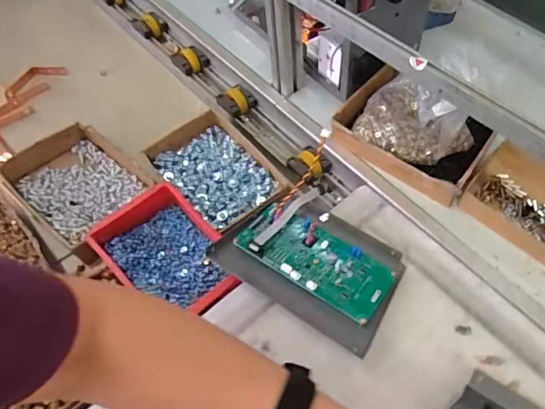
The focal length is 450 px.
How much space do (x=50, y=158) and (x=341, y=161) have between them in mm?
483

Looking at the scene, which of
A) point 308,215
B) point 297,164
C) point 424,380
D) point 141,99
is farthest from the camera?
point 141,99

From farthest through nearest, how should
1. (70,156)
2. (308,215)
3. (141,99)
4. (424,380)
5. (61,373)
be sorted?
(141,99) → (70,156) → (308,215) → (424,380) → (61,373)

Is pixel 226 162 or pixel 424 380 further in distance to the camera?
pixel 226 162

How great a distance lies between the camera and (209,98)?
84.9cm

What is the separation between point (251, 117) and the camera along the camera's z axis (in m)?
0.819

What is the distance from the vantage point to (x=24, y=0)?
111.0 cm

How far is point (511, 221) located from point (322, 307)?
0.989 ft

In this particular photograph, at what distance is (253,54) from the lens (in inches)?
32.81

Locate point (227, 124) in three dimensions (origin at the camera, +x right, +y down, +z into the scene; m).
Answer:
(-0.075, -0.143, 0.811)

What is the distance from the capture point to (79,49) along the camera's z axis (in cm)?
108.0

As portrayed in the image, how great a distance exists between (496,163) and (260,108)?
41.3 cm

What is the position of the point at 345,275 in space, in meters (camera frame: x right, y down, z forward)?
(0.095, 0.088, 0.576)

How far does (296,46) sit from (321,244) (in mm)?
312

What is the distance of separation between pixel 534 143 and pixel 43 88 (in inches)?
35.01

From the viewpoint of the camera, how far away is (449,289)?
0.571 metres

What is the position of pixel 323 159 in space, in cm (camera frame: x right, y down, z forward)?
(8.5, -7.5, 73.4)

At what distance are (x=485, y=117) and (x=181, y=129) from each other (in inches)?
21.25

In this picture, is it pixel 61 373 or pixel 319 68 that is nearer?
pixel 61 373

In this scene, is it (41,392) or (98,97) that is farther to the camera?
(98,97)

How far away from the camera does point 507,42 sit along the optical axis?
0.843 meters

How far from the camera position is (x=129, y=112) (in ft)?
3.084

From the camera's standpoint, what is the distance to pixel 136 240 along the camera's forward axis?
0.732m
